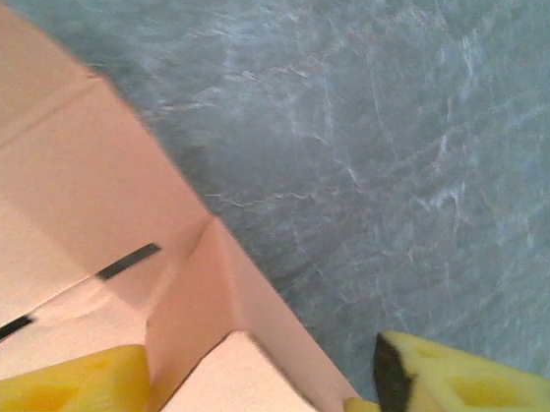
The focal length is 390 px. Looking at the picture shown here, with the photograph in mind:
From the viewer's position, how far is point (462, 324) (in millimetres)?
252

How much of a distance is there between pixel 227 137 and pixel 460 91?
0.388 feet

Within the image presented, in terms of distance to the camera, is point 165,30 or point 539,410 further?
point 165,30

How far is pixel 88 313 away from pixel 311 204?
98mm

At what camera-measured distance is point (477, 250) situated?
0.765 ft

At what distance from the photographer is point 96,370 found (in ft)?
0.25

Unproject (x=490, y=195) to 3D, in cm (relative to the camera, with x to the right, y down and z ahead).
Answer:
(12.1, -0.6, 22.2)

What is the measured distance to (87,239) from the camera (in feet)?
0.35

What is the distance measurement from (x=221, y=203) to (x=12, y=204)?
0.07m

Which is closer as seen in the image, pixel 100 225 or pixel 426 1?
pixel 100 225

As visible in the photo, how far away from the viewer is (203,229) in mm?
114

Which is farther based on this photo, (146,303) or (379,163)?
(379,163)

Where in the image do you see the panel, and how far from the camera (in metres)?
(53,199), 0.098 metres

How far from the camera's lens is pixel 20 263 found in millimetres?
107

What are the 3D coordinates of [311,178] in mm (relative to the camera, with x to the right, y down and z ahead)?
(15, -12, 166)

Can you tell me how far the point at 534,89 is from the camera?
21.1 cm

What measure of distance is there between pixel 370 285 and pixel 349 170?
66mm

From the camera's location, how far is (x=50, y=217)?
0.330 ft
